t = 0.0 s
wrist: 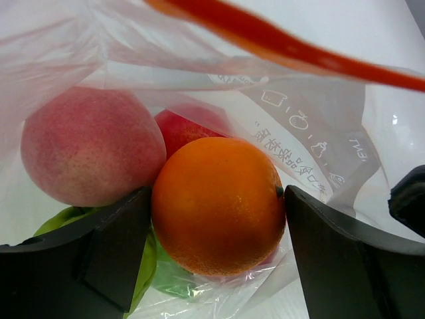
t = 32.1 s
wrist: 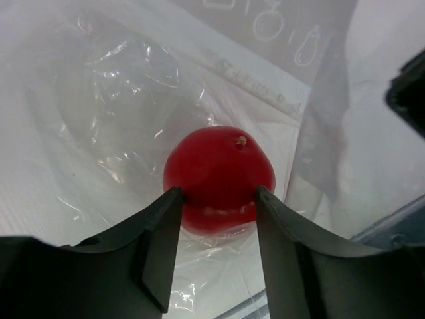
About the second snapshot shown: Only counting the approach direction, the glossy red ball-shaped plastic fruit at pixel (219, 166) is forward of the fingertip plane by 8 mm.
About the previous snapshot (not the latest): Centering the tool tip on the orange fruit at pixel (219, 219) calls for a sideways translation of 1 mm to the right.
